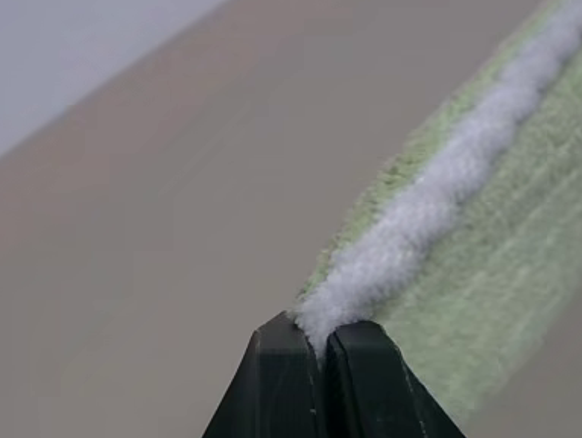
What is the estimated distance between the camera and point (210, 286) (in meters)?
0.346

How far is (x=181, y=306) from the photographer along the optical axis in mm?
341

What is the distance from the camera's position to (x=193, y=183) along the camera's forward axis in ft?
1.469

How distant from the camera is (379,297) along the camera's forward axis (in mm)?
92

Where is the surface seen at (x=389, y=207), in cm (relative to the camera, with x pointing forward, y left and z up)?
(9.8, -1.6, 0.2)

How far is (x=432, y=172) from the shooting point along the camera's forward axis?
0.334 feet

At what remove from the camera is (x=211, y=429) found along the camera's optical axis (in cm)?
6.8

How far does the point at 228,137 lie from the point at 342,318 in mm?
411

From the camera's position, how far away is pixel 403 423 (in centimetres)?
6.7

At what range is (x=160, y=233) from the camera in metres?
0.410

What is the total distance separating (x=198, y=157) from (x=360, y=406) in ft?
1.390

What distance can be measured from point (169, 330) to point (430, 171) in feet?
0.830

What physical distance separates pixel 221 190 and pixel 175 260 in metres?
0.071

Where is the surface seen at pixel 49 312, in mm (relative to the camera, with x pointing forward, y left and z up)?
(382, 159, -61)

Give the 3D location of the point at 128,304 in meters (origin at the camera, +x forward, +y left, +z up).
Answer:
(0.359, 0.100, -0.053)

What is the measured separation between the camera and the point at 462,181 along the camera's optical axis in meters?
0.103

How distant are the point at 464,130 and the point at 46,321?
337 mm
